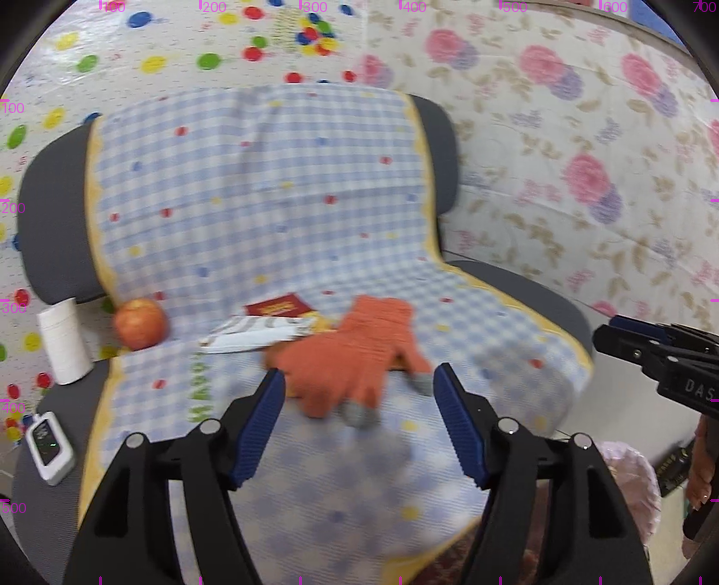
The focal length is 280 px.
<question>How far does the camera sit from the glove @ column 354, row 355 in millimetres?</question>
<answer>Looks like 234mm.</answer>
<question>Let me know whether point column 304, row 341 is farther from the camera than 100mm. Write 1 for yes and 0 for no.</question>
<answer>1</answer>
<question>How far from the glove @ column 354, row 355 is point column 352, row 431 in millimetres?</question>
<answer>Roughly 65mm in a straight line.</answer>
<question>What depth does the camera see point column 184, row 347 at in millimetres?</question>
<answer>Maybe 295mm.</answer>
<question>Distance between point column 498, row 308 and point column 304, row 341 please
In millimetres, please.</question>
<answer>The distance is about 283mm.</answer>
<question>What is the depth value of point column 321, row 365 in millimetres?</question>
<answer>Approximately 219mm.</answer>
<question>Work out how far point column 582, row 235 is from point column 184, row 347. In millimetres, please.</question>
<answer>Best guess: 748mm.</answer>
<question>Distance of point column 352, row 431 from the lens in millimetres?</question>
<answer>The camera is 195mm from point column 352, row 431.</answer>
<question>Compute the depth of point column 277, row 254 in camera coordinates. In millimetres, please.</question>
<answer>Approximately 402mm.</answer>
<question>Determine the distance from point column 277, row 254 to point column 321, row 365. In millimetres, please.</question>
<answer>About 240mm apart.</answer>
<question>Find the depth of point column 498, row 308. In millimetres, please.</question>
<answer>It's roughly 366mm from the lens.</answer>
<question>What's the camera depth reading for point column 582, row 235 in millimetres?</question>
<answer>443mm from the camera.</answer>
